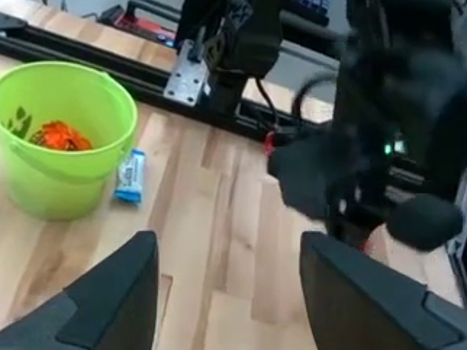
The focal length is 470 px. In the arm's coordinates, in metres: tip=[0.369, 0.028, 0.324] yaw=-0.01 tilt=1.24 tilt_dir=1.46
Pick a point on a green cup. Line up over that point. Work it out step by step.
Green cup: pixel (63, 135)
Spot straight below the gripper: below the picture
Error right in the picture ≈ -0.082 m
Error up in the picture ≈ 0.344 m
Picture right, in the arm's axes = (cos(yaw), sin(yaw)) = (cos(-0.01), sin(-0.01)) = (1.000, -0.010)
Picture up, in the arm's axes = (-sin(yaw), cos(yaw)) = (0.010, 1.000)
Move = error right * picture right + error up * picture up = -0.082 * (1.000, -0.010) + 0.344 * (0.010, 1.000) = (-0.079, 0.345) m
Goal = tip + move = (0.369, 0.028) + (-0.079, 0.345) = (0.290, 0.373) m
Length of the move = sqrt((-0.079)^2 + 0.345^2) = 0.354 m
Lined up to begin with (within 0.02 m)? 0.354 >= 0.02, so no
